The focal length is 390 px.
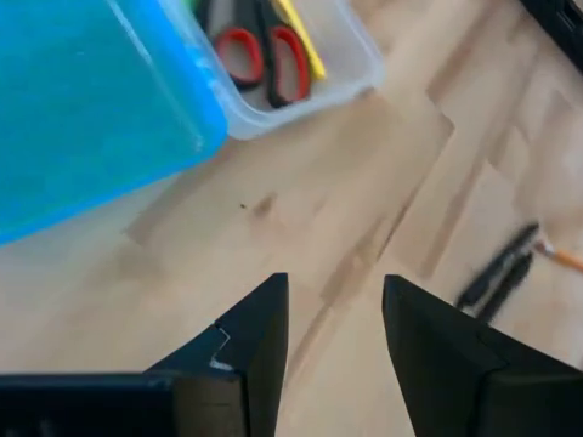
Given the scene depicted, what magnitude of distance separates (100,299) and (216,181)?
89 millimetres

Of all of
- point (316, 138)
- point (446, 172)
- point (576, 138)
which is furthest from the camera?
point (576, 138)

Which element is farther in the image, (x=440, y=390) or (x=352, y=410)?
(x=352, y=410)

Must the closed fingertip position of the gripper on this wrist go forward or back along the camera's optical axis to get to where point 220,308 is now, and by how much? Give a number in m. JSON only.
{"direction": "forward", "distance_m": 0.102}

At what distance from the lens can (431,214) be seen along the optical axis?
0.305 metres

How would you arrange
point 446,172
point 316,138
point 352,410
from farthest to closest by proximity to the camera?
point 446,172
point 316,138
point 352,410

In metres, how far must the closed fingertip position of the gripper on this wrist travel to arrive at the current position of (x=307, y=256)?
0.136

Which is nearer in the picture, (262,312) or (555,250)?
(262,312)

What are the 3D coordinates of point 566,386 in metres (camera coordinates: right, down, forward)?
(0.030, 0.018, 0.042)

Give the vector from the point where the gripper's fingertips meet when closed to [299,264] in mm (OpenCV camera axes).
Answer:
(-8, 8, 131)

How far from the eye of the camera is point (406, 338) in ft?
0.283

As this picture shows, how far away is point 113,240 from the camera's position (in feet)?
0.649

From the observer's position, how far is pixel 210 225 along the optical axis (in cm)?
22.3

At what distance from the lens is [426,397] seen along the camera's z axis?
0.077 meters

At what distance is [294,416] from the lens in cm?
21.1

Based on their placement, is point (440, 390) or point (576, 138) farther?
point (576, 138)

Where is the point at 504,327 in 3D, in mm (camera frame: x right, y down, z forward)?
(169, 86, 305)

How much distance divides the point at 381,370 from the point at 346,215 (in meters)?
0.102

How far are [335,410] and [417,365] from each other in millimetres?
162

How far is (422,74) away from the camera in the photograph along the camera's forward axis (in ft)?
1.164

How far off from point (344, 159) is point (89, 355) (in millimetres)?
196

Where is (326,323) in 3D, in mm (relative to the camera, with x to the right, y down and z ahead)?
(21, 63, 236)

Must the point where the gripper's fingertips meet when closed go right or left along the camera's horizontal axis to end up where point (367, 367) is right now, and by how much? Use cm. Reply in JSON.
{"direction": "right", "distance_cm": 3.4}

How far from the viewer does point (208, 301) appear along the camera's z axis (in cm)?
20.9

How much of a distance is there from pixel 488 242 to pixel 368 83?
0.551ft

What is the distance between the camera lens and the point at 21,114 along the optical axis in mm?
196

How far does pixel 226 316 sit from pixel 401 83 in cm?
31.2
